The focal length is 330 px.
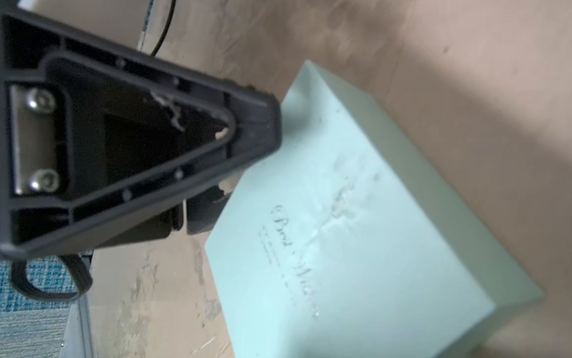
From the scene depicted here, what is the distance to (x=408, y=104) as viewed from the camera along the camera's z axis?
0.123 metres

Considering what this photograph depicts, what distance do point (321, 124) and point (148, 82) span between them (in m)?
0.055

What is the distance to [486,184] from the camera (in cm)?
9.4

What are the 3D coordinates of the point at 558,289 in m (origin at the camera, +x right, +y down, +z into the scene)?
(0.072, 0.027, 0.074)

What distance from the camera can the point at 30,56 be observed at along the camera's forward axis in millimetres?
114

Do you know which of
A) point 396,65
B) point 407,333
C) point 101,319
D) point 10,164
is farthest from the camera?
point 101,319

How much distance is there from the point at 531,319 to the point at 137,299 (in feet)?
1.171

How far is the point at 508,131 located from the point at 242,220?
0.101 meters

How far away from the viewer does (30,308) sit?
0.627 meters

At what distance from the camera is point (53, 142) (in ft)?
0.372

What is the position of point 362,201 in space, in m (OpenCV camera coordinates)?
(0.022, 0.006, 0.089)

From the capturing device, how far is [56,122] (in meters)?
0.115

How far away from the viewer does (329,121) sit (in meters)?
0.106

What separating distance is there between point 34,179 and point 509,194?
13.8 centimetres

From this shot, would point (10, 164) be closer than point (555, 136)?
No

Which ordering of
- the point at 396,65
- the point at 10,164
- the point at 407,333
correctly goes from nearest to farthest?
1. the point at 407,333
2. the point at 10,164
3. the point at 396,65

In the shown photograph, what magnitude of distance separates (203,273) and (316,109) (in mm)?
169

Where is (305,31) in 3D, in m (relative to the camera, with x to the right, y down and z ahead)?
(0.013, -0.074, 0.187)

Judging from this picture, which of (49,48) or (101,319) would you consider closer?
(49,48)

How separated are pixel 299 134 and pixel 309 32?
8.9 centimetres

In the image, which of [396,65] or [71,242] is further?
[396,65]

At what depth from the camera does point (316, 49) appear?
0.177 m

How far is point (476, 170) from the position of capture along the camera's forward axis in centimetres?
9.7
